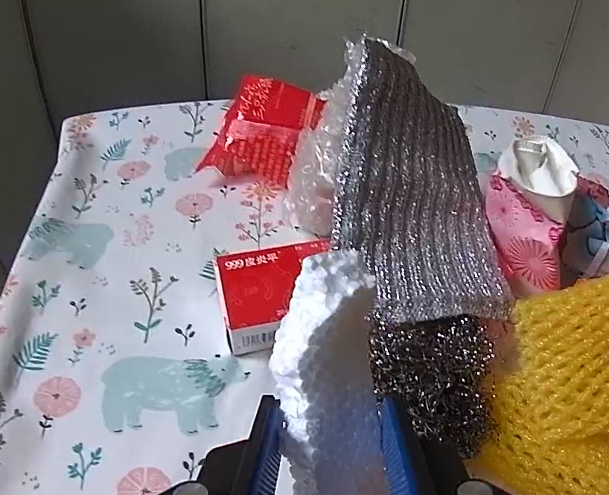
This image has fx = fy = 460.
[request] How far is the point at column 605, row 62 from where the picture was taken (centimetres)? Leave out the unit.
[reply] 88.0
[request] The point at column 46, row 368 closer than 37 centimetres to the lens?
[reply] yep
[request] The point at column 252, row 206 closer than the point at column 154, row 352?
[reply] nope
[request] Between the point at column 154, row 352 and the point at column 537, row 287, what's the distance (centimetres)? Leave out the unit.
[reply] 18.4
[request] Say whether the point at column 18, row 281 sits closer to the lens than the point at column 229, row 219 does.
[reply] yep
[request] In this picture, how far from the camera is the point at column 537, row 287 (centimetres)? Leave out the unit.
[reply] 20.2
